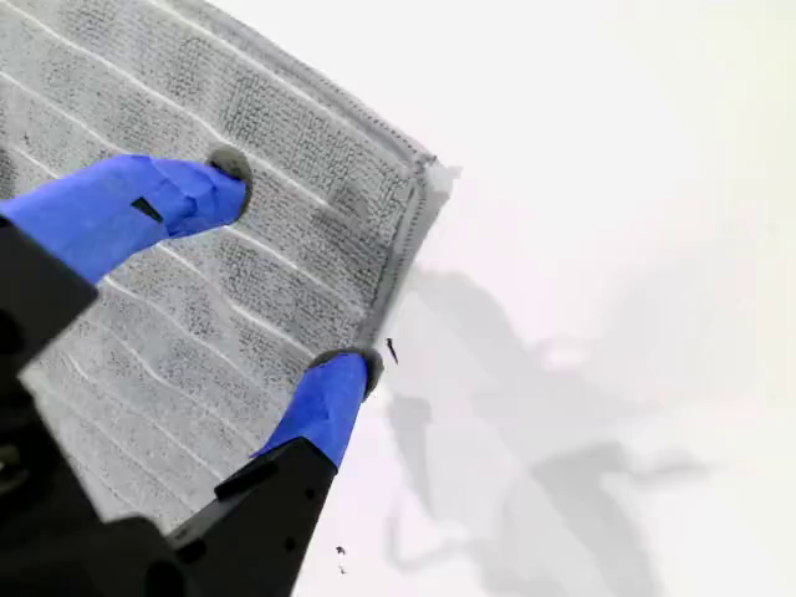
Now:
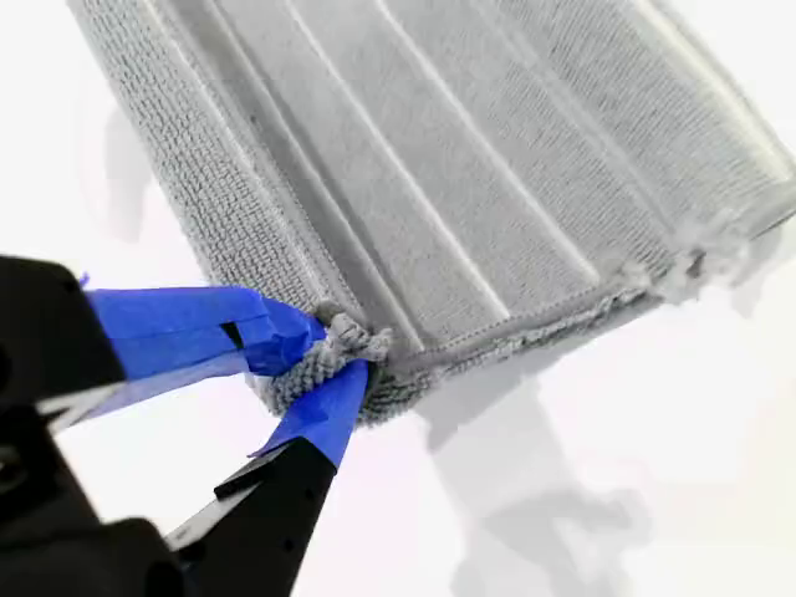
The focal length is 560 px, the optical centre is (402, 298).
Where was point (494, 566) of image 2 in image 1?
out of view
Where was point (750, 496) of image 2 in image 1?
out of view
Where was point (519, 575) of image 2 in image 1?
out of view
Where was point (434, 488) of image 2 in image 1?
out of view
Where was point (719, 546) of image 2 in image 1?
out of view
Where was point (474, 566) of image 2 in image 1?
out of view
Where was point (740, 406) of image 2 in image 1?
out of view
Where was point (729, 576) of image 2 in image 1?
out of view
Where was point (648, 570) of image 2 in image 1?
out of view
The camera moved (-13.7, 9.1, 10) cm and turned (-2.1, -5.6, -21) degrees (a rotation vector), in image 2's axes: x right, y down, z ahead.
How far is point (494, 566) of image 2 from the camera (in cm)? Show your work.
Same point in image 1: out of view, so can't triangulate
Depth ≈ 18.3 cm
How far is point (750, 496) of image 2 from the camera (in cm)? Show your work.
Same point in image 1: out of view, so can't triangulate
Depth ≈ 15.2 cm
